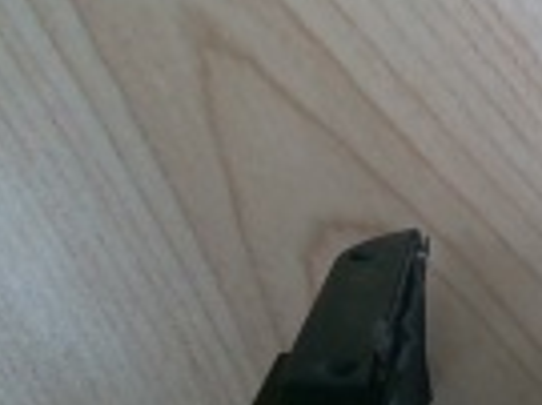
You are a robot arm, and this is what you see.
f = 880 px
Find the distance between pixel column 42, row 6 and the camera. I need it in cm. Approx. 12.5 cm
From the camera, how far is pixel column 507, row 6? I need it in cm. Approx. 10.8 cm
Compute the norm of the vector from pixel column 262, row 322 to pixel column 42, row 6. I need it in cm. Approx. 5.0 cm
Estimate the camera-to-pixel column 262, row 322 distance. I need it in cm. Approx. 11.5 cm
